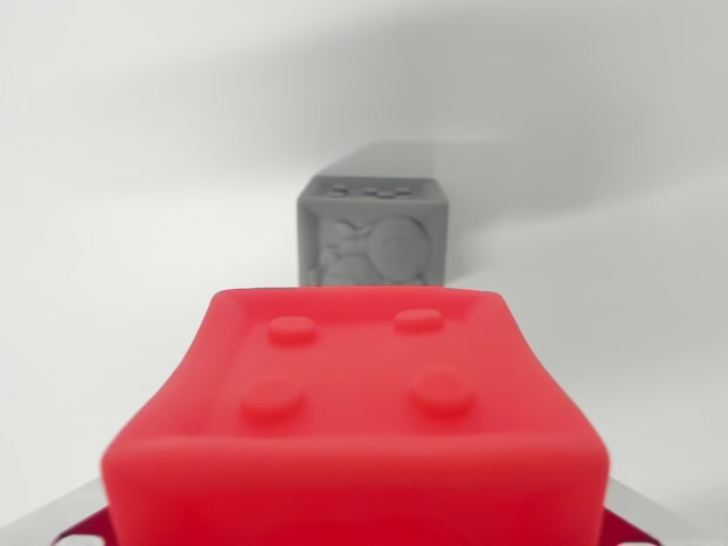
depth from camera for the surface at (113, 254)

The depth is 26.2 cm.

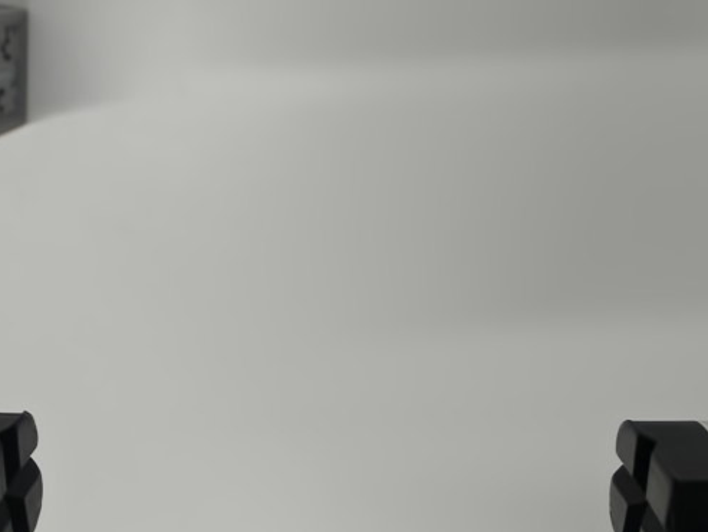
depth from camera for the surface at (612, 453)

The depth is 39.7 cm.

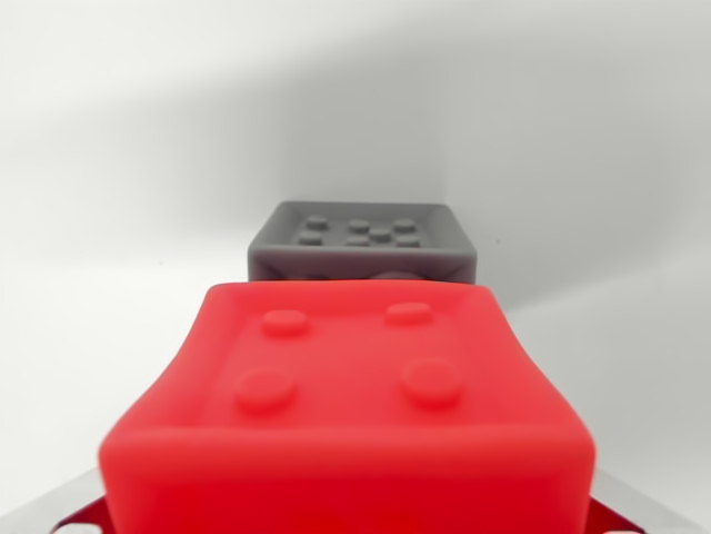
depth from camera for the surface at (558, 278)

The depth is 18.5 cm.

